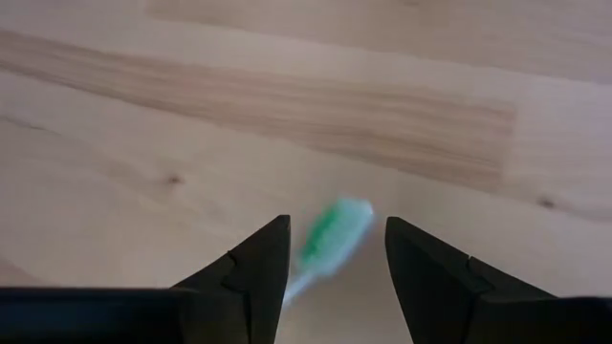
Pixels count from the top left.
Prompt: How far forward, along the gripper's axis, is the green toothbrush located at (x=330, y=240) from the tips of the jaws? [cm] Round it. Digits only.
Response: 1

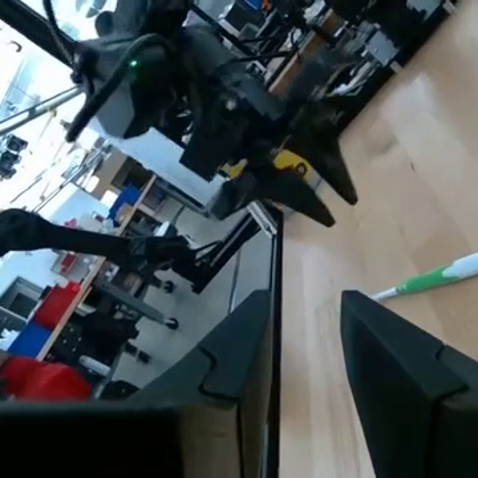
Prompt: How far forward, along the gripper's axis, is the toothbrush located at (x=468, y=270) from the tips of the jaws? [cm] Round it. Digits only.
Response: 18

